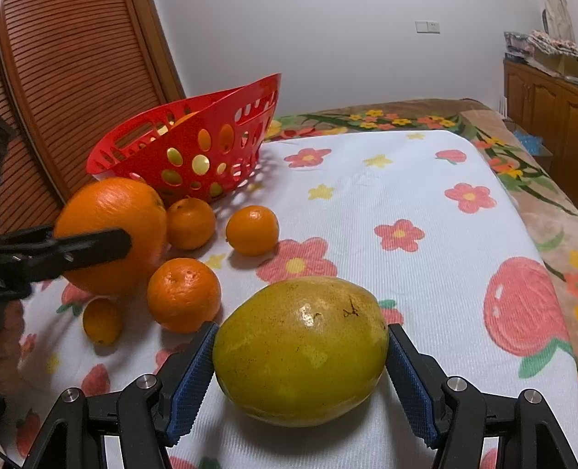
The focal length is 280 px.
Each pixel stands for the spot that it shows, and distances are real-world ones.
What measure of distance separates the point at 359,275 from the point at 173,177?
170 millimetres

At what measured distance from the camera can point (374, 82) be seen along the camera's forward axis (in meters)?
1.789

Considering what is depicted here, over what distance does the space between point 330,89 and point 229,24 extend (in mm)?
941

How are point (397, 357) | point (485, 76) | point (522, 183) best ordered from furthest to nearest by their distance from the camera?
point (485, 76) > point (522, 183) > point (397, 357)

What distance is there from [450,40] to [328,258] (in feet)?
7.061

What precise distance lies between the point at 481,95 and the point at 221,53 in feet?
6.603

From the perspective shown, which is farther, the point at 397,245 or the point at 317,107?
the point at 317,107

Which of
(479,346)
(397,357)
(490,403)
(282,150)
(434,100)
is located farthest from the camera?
(434,100)

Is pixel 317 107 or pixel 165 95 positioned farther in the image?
pixel 317 107

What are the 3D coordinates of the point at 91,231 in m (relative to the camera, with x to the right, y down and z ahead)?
(-0.110, -0.003, 0.129)

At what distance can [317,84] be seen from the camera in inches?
74.69

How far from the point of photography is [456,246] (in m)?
0.166

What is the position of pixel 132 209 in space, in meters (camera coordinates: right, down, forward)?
(-0.097, -0.017, 0.155)

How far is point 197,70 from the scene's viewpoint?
77.20 inches

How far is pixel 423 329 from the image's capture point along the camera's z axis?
129 millimetres

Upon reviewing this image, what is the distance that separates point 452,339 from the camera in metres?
0.119

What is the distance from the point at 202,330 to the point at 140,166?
0.158 meters

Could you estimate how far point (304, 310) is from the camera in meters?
0.091

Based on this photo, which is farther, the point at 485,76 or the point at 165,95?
the point at 485,76

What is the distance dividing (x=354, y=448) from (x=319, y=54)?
2.165m

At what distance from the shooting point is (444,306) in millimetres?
135

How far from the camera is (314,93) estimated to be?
76.83 inches

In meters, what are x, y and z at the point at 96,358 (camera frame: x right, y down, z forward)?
(-0.145, 0.089, 0.160)
